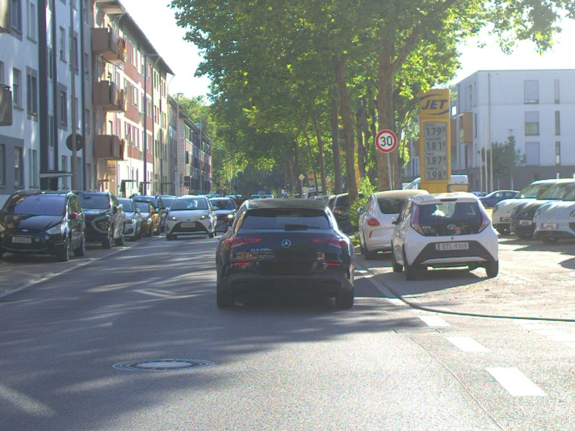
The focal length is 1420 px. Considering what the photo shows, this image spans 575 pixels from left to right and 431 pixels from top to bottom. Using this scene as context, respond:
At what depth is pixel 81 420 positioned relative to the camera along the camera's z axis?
9080mm

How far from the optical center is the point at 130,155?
255 feet

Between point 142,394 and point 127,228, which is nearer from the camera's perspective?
point 142,394

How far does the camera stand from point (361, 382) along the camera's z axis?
10.9m

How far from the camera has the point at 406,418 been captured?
9.21 m

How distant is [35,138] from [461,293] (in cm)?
3349

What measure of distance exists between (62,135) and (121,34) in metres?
16.2

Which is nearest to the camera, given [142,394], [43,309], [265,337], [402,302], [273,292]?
[142,394]

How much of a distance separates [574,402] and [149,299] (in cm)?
1115

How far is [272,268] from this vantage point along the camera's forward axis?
56.5 ft

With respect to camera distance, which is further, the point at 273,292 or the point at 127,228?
the point at 127,228

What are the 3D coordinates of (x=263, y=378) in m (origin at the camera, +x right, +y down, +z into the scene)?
(-0.18, 1.25, 10.99)

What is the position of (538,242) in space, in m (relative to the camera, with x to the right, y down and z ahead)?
(6.40, 0.68, 36.14)

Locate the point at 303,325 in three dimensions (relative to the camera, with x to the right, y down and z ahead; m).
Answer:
(0.18, 1.23, 16.00)

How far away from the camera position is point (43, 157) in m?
54.3

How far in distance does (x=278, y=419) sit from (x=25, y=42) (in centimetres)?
4305

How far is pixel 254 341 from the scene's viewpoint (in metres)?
14.1

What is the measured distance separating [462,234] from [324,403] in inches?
569

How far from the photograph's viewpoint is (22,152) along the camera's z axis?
4992 centimetres

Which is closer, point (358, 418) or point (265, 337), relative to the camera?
point (358, 418)

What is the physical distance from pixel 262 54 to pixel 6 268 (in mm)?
24182

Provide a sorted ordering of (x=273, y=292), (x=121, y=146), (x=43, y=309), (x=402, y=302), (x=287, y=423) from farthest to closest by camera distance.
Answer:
(x=121, y=146), (x=402, y=302), (x=43, y=309), (x=273, y=292), (x=287, y=423)

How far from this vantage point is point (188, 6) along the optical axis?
4908 centimetres
